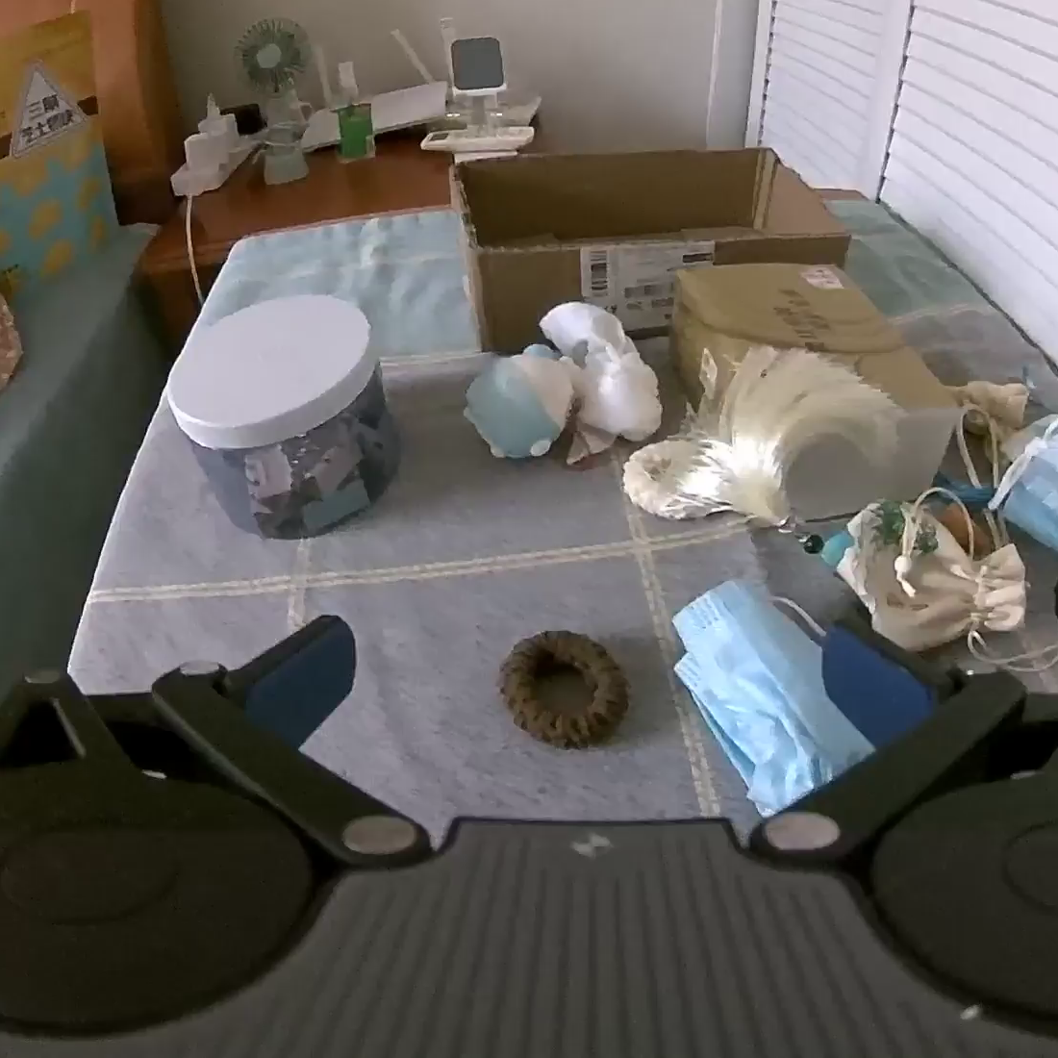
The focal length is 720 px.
If a cursor moved straight across the picture from left to right, would it pass the lidded jar at (287,419) before the white tassel fan at (753,429)?
A) no B) yes
-> B
Sorting the nightstand at (330,193) and the cream drawstring pouch at (936,578) by pixel x in descending order, which comes first, the cream drawstring pouch at (936,578) or the nightstand at (330,193)?
A) the cream drawstring pouch B) the nightstand
-> A
In pixel coordinates where y counts downward from the top row, which of the lidded jar at (287,419) or the nightstand at (330,193) has the smaller y value?
A) the nightstand B) the lidded jar
-> A
If this were one lens of a stereo pair, which would show the larger disparity between left and right images: the lidded jar at (287,419) or the nightstand at (330,193)?
A) the lidded jar B) the nightstand
-> A
If the hand sits mid-frame, which side of it, right or left, has more room to spare because of the nightstand at (330,193)?
A) right B) left
-> A
Which sits closer to the frame's left border: the cream drawstring pouch at (936,578) or the blue-white plush at (517,410)?
A) the cream drawstring pouch B) the blue-white plush
-> B
